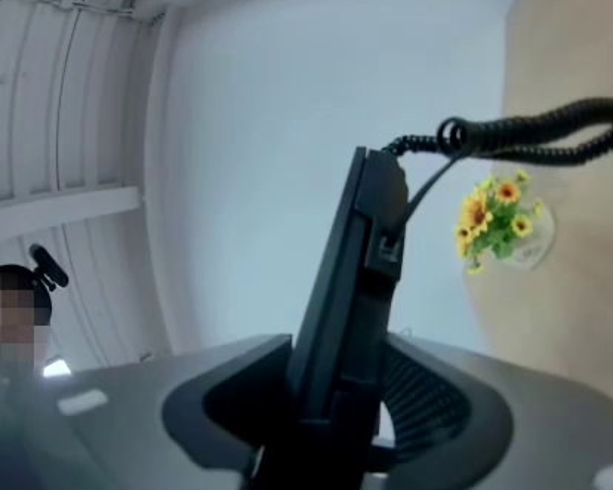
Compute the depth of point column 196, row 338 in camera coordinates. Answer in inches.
66.5 in
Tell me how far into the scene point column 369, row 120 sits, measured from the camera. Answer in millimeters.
732 mm
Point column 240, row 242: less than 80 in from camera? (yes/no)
Yes
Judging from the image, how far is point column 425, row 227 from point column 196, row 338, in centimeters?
182.7 cm
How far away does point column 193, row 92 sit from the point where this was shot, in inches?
42.5 in
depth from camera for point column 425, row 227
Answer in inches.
29.3 in
